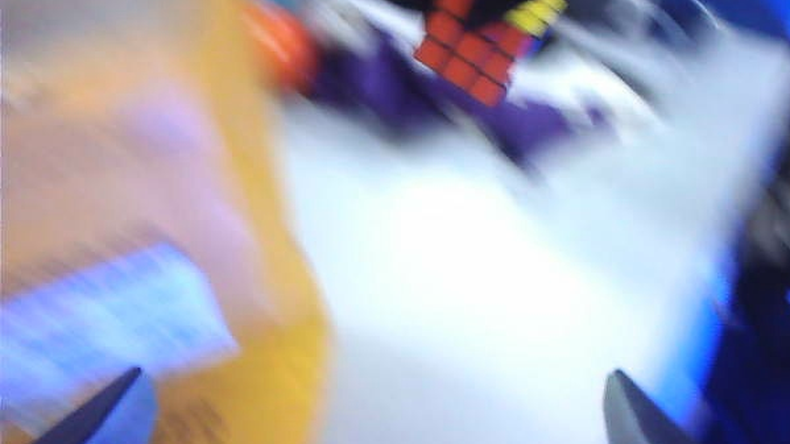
1. Check the distance from my fingertips to the cube at pixel 479,42. A rough figure will do.
About 0.24 m
